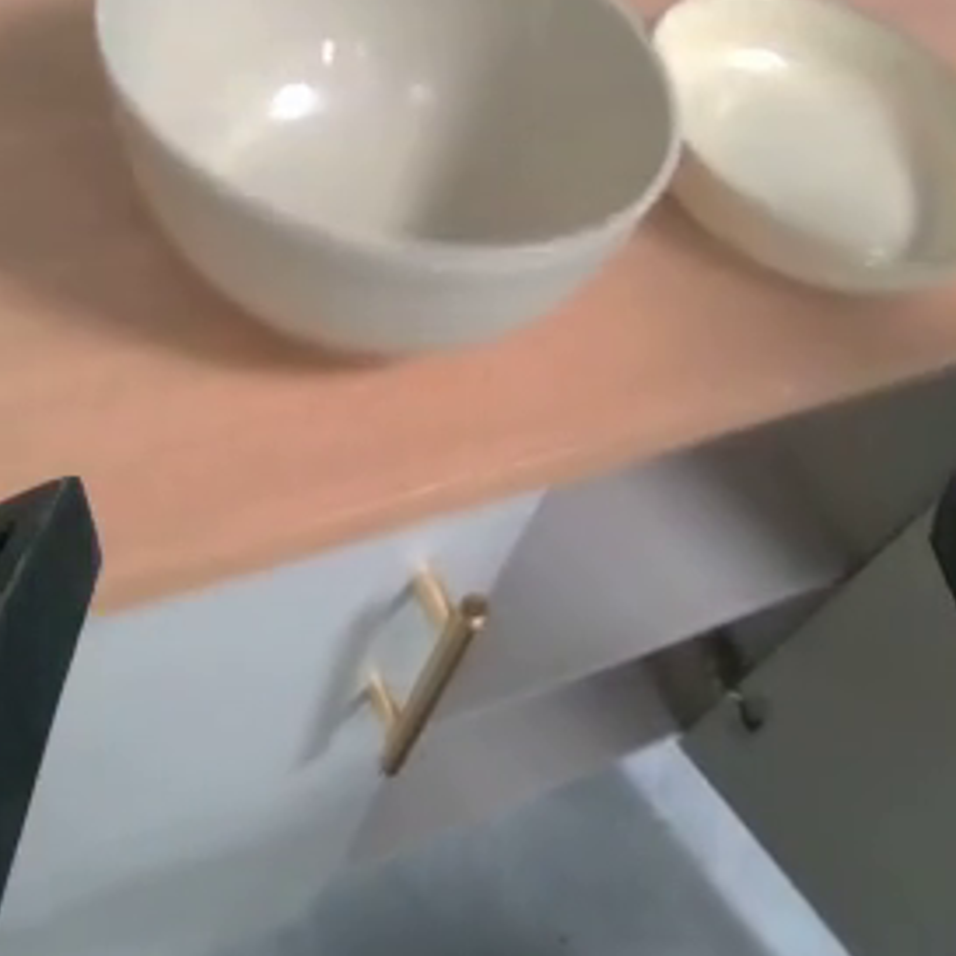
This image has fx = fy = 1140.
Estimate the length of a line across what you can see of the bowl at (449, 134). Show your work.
Actual span ~ 13.5 cm
Edges: (124, 134), (674, 134)
Span in the image = 674 - 124 = 550 px
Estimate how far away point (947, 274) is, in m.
0.366
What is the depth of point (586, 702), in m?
1.016
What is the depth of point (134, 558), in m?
0.252
